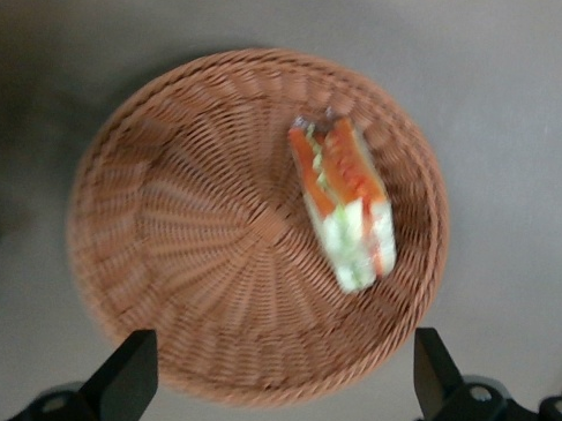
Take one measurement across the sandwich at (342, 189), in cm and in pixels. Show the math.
Actual size ≈ 13.5 cm
Edge pixels: (317, 119), (375, 280)
Size in the image = √((375 − 317)² + (280 − 119)²) = 171 px
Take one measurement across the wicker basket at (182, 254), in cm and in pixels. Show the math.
Actual size ≈ 28.8 cm
Edge pixels: (118, 111), (404, 341)
Size in the image = √((404 − 118)² + (341 − 111)²) = 367 px
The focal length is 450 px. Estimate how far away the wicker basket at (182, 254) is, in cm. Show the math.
Depth = focal length × actual size ÷ size in the image = 450 × 28.8 ÷ 367 = 35.3 cm
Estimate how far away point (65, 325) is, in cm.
39.2
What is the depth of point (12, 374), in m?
0.394
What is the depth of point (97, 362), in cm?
40.2
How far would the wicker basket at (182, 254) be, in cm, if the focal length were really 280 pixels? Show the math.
Depth = focal length × actual size ÷ size in the image = 280 × 28.8 ÷ 367 = 22.0 cm
